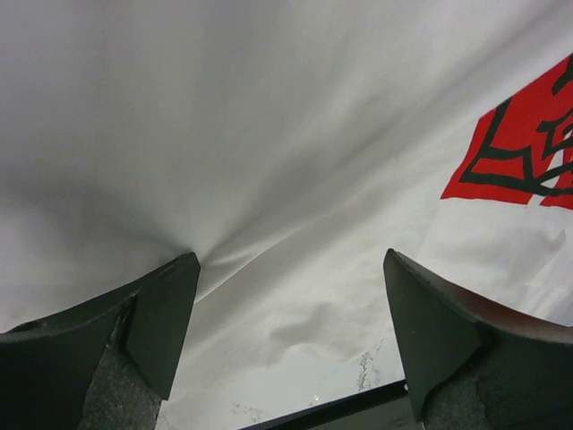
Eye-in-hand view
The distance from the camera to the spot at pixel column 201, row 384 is 206 millimetres.
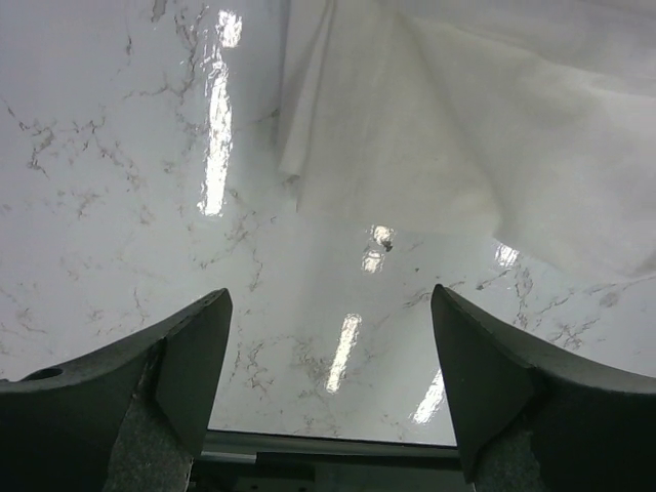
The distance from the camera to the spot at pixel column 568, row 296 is 263 millimetres.
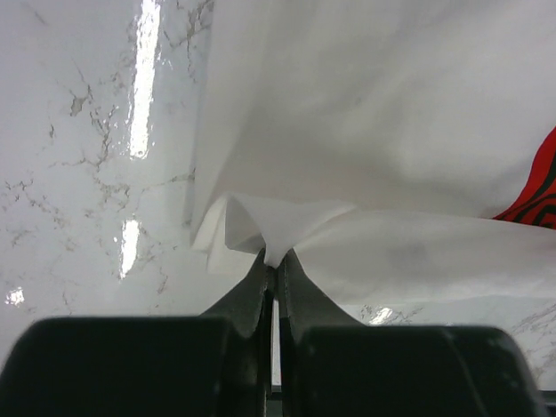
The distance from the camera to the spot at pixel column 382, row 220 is 240 millimetres.
